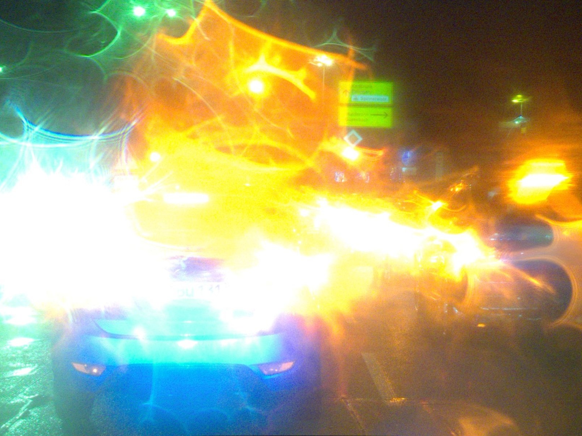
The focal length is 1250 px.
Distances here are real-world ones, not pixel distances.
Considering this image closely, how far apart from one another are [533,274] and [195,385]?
5.10 metres

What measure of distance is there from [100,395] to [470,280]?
16.7ft

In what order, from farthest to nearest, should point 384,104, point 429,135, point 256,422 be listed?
point 384,104 > point 429,135 > point 256,422

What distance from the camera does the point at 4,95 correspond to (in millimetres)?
17466

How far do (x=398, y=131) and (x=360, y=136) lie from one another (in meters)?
1.61

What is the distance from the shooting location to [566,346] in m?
11.8

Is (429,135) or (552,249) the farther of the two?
(429,135)

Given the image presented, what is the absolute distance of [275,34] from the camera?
52.0 m

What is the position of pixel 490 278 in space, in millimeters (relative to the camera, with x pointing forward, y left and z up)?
(11876, -1899, -569)

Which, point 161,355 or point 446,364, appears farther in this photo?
point 446,364

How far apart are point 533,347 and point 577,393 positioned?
7.77 feet

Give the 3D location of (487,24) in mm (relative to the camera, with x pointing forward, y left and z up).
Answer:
(51451, -8109, 7930)

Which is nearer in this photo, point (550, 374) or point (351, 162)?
point (550, 374)

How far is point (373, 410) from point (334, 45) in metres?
44.1

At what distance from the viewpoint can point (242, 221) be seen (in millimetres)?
7771

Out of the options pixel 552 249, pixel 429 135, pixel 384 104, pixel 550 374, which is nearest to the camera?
pixel 550 374

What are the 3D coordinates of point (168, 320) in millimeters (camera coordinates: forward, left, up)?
(7700, 759, -630)

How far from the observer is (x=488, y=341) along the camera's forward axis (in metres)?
11.9

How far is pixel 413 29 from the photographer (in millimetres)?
51798

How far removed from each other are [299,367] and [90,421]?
1.33m

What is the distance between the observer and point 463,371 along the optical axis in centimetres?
1157

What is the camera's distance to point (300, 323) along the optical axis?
7.73m

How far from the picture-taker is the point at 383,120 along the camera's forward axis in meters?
52.3
